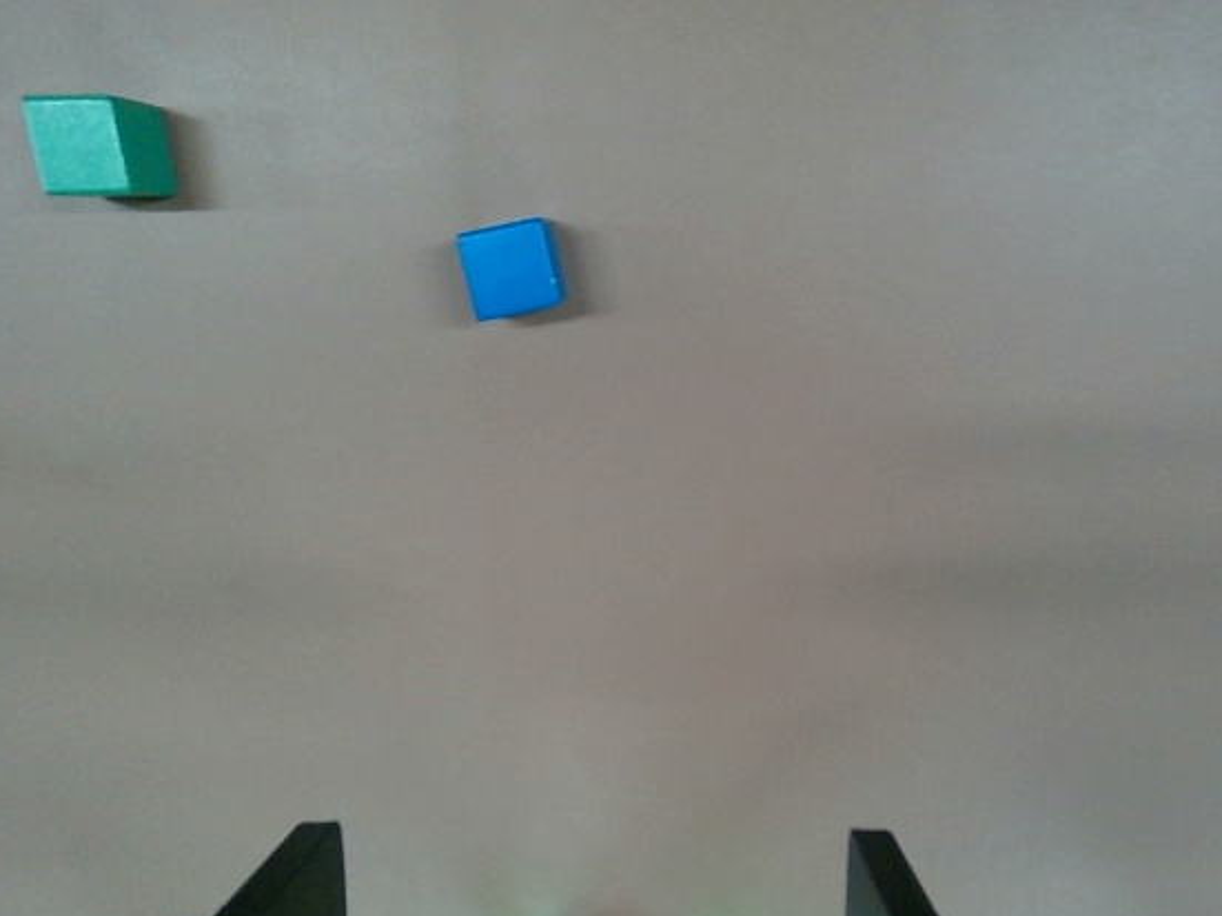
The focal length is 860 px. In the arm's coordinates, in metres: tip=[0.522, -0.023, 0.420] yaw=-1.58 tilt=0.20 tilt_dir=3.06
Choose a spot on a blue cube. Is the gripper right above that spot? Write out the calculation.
Blue cube: pixel (511, 260)
Where the gripper would land: (648, 424)
Offset right in the picture ≈ -0.076 m
Offset up in the picture ≈ 0.104 m
Picture right, in the arm's axes = (cos(yaw), sin(yaw)) = (cos(-1.58), sin(-1.58)) = (-0.009, -1.000)
Picture up, in the arm's axes = (-sin(yaw), cos(yaw)) = (1.000, -0.009)
Move = offset right * picture right + offset up * picture up = -0.076 * (-0.009, -1.000) + 0.104 * (1.000, -0.009) = (0.105, 0.075) m
New position = tip + move = (0.522, -0.023) + (0.105, 0.075) = (0.627, 0.052) m
Distance to move = sqrt(0.105^2 + 0.075^2) = 0.129 m
Lined up (within 0.02 m)? 0.129 >= 0.02, so no
